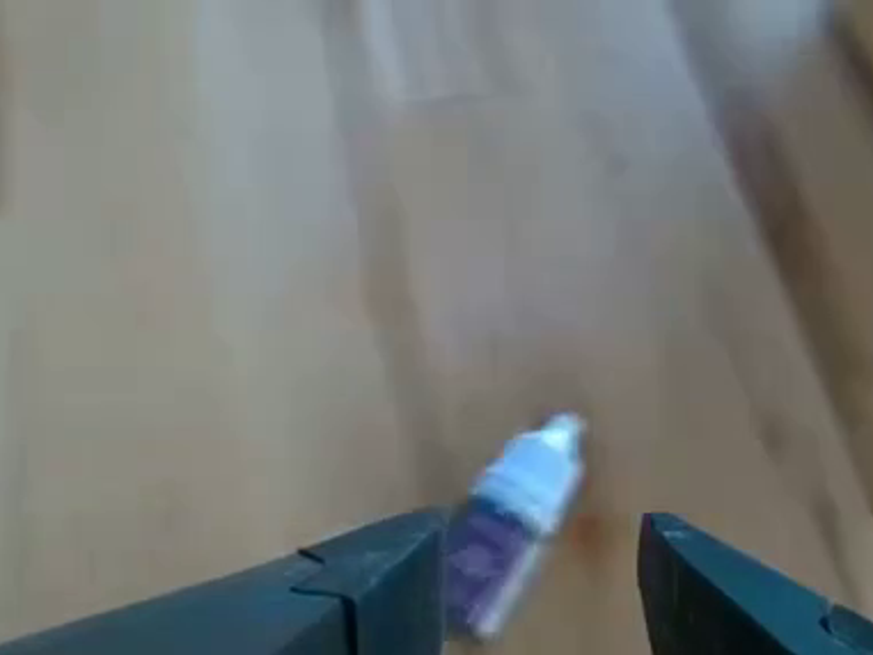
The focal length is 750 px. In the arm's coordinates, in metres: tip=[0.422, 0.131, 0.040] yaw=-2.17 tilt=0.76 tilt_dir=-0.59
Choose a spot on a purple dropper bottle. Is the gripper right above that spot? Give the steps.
Purple dropper bottle: pixel (509, 523)
Going straight down, the gripper lands at: (537, 595)
Error right in the picture ≈ -0.006 m
Error up in the picture ≈ 0.012 m
Picture right, in the arm's axes = (cos(yaw), sin(yaw)) = (cos(-2.17), sin(-2.17)) = (-0.564, -0.826)
Picture up, in the arm's axes = (-sin(yaw), cos(yaw)) = (0.826, -0.564)
Move = error right * picture right + error up * picture up = -0.006 * (-0.564, -0.826) + 0.012 * (0.826, -0.564) = (0.013, -0.002) m
Target = tip + move = (0.422, 0.131) + (0.013, -0.002) = (0.435, 0.129) m
Length of the move = sqrt(0.013^2 + (-0.002)^2) = 0.013 m
Lined up (within 0.02 m)? 0.013 < 0.02, so yes
